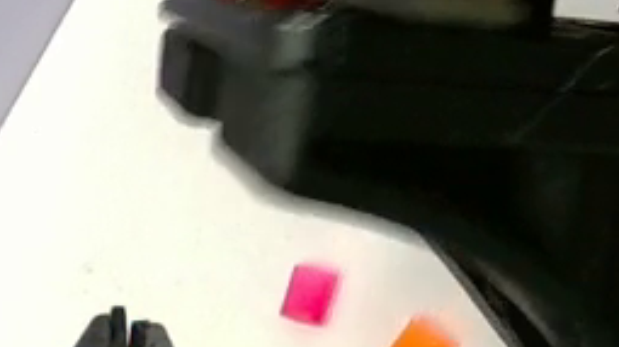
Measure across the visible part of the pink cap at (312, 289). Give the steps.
Real size ≈ 3.5 cm
Edges: (303, 324), (319, 266)
Size in the image = √((319 − 303)² + (324 − 266)²) = 60 px
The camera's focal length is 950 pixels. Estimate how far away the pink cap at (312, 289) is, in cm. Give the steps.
Depth = focal length × real size ÷ size in the image = 950 × 3.5 ÷ 60 = 55.4 cm
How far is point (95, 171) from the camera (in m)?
0.674
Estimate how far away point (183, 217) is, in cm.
62.3
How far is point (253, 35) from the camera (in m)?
0.090
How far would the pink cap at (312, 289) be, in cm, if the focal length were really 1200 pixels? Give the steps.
Depth = focal length × real size ÷ size in the image = 1200 × 3.5 ÷ 60 = 70.0 cm
